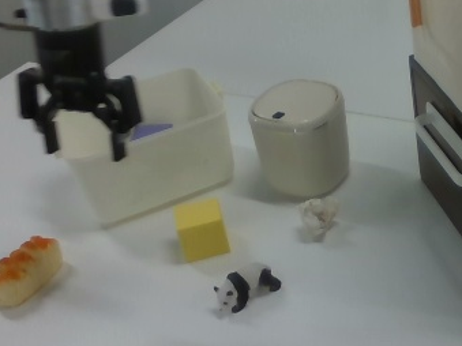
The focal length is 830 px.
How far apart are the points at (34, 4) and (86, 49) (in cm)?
7.2
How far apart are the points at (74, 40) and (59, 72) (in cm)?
4.2
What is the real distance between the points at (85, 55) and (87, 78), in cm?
3.3
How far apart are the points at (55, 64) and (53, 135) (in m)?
0.122
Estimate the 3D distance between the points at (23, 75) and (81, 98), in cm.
8.2
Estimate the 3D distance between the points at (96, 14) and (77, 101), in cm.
11.4
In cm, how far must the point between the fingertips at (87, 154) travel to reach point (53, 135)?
4.9
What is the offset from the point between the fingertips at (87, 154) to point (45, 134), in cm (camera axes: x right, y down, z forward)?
-4.9, -2.5, -0.9
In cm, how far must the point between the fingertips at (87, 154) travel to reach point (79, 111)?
6.3
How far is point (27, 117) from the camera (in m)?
1.004
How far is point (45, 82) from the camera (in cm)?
97.7
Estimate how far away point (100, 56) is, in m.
0.956
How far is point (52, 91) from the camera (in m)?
0.970
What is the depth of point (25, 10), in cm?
91.5
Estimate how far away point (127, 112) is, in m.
0.960
